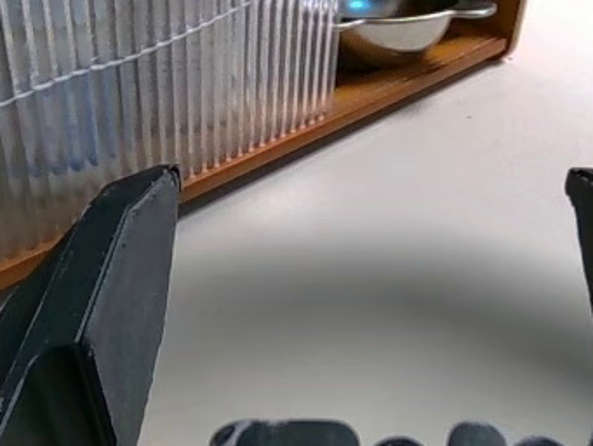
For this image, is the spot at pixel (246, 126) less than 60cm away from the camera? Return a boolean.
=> true
